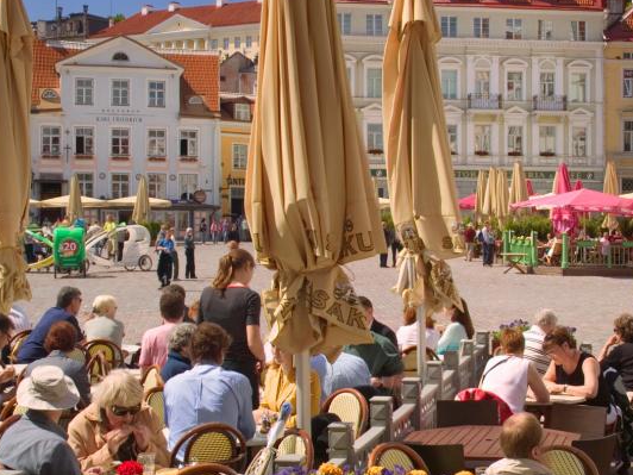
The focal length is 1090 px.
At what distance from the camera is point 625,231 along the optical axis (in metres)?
36.4

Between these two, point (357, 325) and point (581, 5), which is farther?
point (581, 5)

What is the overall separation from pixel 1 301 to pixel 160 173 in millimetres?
57939

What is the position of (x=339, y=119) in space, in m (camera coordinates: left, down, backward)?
(-0.15, -0.74, -6.84)

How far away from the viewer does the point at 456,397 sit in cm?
990

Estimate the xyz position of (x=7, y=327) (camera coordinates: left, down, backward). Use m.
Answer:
(2.57, 0.75, -9.19)

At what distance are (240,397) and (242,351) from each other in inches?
73.3

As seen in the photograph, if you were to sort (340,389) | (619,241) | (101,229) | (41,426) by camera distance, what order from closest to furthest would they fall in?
(41,426)
(340,389)
(619,241)
(101,229)

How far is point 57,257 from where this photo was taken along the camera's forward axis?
113 ft

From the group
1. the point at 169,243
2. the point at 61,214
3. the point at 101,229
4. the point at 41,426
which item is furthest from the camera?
the point at 61,214

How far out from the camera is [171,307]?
9.91 meters

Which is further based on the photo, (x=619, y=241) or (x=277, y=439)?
(x=619, y=241)

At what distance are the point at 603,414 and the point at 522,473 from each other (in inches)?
133

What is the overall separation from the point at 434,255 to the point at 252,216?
443 cm

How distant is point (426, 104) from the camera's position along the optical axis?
10528 millimetres

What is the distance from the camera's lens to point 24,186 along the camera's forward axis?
37.3ft

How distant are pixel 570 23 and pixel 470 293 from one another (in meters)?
45.5

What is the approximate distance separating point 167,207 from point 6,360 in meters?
53.4

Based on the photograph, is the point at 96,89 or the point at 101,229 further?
the point at 96,89

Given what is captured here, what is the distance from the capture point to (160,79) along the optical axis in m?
68.6

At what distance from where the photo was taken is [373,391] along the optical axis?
8.84 m

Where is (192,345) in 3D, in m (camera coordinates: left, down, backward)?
(0.83, 0.72, -7.32)

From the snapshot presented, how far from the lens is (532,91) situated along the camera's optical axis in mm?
68790
